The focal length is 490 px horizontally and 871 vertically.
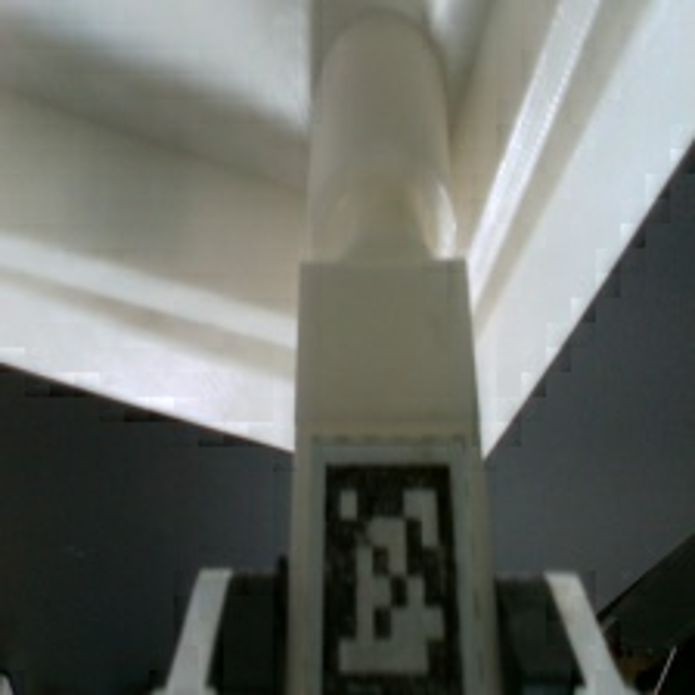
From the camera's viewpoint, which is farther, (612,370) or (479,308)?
(612,370)

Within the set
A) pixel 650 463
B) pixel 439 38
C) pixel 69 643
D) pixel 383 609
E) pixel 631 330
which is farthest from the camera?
pixel 69 643

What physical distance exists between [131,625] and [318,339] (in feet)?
0.875

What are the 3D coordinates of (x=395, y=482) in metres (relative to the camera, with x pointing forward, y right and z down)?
(0.068, 0.006, 0.011)

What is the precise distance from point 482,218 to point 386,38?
0.030 m

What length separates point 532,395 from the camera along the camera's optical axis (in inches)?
7.19

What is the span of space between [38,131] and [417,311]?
0.097 metres

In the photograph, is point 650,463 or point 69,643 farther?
point 69,643

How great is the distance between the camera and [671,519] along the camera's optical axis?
0.229 m

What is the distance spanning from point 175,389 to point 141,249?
2.6 cm

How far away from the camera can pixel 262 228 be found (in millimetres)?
122

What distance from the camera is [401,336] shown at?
0.072 metres

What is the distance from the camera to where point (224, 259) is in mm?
116

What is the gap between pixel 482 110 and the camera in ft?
0.354

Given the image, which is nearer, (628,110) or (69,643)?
(628,110)

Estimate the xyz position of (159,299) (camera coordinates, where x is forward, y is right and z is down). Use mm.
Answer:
(111, -44, -5)

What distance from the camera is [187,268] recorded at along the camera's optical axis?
113mm

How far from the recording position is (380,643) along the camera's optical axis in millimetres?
64

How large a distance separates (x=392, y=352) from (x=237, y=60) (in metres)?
0.064

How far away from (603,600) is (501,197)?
0.739 ft

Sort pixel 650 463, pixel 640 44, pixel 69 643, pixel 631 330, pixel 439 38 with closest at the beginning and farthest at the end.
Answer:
1. pixel 640 44
2. pixel 439 38
3. pixel 631 330
4. pixel 650 463
5. pixel 69 643

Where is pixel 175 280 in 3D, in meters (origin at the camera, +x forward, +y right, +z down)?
(0.110, -0.040, -0.008)

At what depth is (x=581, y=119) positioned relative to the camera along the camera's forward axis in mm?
94
